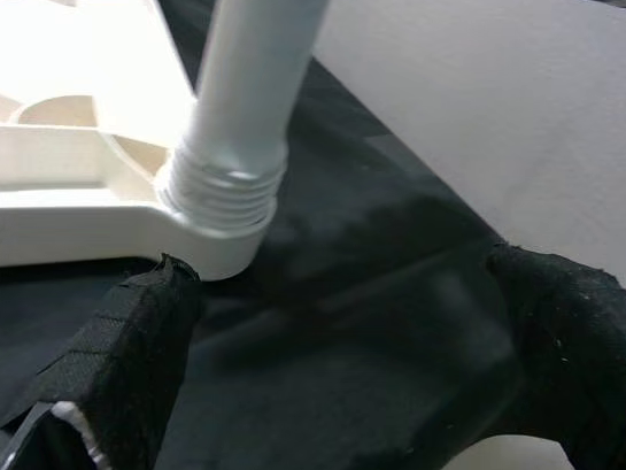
Estimate depth: the spot at pixel column 423, row 218.
Approximately 15.4 inches
Tell me the distance from the viewpoint to the spot at pixel column 564, row 175.
Approximately 13.8 inches
What's the distance to the spot at pixel column 462, row 379 from the camera position?
Approximately 10.6 inches
depth of the spot at pixel column 329, row 290
Approximately 11.0 inches
Pick the farther one: the spot at pixel column 496, row 241 or the spot at pixel column 237, row 323.
The spot at pixel column 496, row 241
Measure the straight-line distance from the spot at pixel column 237, row 323 to the spot at pixel column 423, row 218.
Approximately 8.3 inches
